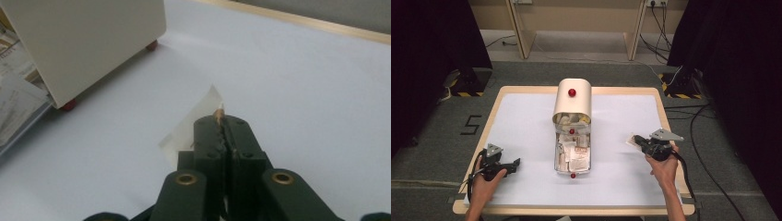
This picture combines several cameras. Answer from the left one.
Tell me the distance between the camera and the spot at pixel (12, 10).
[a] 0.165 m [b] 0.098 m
[a]
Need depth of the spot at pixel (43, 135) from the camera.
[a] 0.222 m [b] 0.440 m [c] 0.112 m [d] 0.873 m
[a]
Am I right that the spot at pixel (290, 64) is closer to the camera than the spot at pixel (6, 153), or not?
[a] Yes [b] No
[b]
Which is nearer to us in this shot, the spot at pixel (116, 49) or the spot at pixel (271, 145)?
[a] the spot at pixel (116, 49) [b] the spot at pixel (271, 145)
[b]
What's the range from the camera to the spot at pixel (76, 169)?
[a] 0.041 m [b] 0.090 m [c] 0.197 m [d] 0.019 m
[c]
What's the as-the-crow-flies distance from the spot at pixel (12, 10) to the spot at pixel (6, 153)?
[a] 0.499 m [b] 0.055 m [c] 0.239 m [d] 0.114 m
[d]
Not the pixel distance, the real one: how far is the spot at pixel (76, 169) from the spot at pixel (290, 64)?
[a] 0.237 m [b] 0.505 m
[a]
